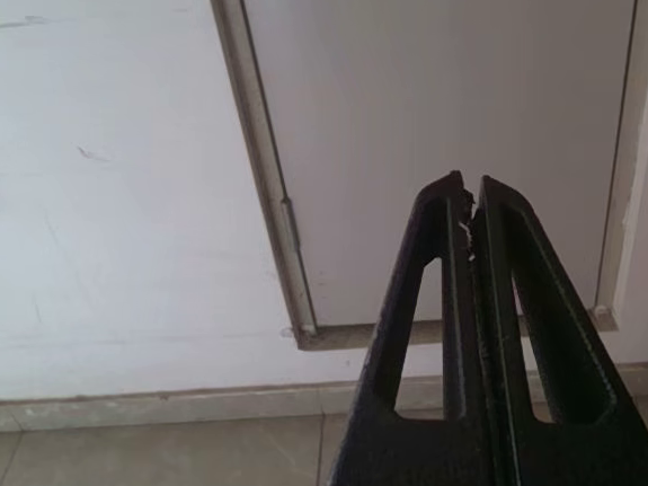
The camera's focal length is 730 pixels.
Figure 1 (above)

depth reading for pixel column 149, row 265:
4 ft
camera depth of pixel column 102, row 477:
5 ft
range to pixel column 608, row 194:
4 ft
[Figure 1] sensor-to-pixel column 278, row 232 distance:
4 ft
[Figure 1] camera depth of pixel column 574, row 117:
3 ft
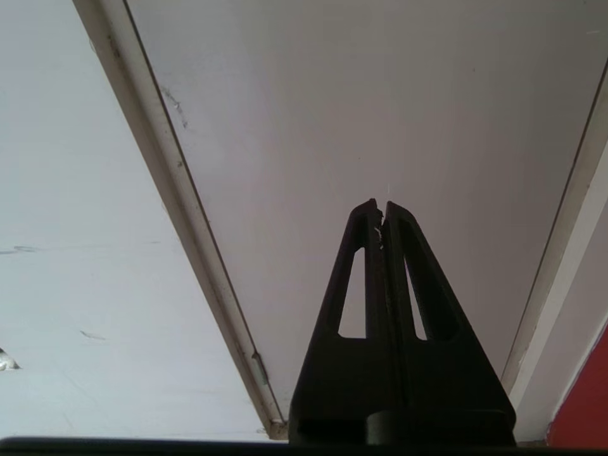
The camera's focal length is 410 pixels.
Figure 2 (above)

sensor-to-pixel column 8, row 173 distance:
2 ft
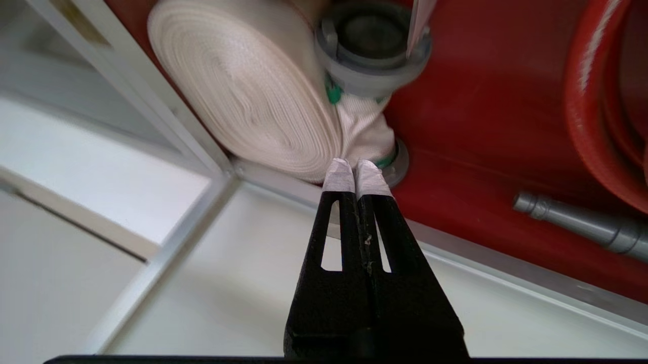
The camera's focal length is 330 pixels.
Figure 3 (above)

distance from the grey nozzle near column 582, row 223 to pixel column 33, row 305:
3 ft
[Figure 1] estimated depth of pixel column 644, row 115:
3 ft
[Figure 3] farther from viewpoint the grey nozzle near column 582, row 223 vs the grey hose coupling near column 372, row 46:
the grey nozzle
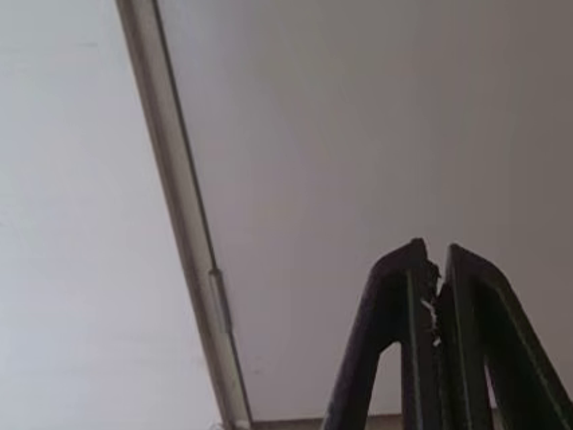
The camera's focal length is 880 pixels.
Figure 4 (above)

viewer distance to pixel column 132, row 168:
3 ft
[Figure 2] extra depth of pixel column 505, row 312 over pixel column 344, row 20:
1 ft
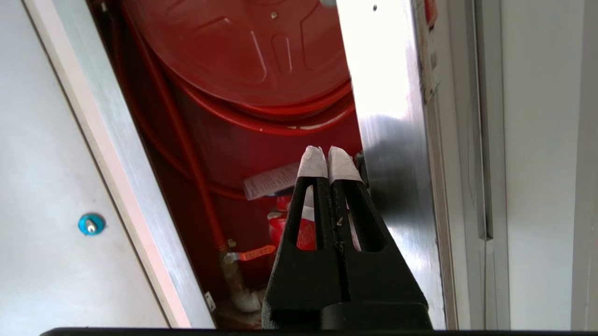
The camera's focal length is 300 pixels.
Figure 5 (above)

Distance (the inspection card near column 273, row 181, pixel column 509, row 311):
2 ft
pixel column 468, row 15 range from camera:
2 ft
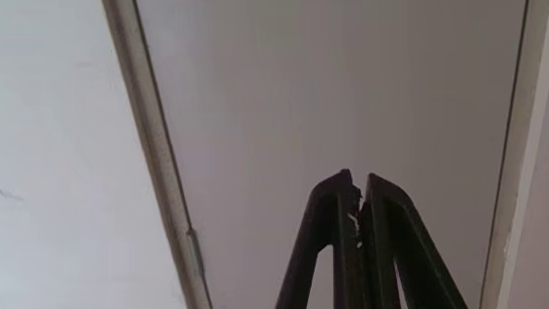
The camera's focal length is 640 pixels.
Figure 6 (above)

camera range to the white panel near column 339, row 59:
3 ft
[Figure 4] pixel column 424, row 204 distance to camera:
4 ft
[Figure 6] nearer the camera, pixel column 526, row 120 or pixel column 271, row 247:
pixel column 526, row 120
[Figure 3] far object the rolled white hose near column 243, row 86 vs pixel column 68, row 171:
pixel column 68, row 171
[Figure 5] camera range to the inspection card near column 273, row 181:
2 ft
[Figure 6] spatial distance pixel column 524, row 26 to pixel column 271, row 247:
2 ft
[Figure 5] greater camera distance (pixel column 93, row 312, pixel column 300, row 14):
pixel column 93, row 312
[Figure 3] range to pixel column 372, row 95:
1 ft
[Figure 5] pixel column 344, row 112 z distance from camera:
2 ft
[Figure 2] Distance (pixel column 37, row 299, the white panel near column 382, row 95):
2 ft
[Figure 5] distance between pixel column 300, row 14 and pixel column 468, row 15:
1 ft
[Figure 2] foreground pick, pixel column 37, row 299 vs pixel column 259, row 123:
pixel column 259, row 123
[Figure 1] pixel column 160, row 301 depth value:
4 ft
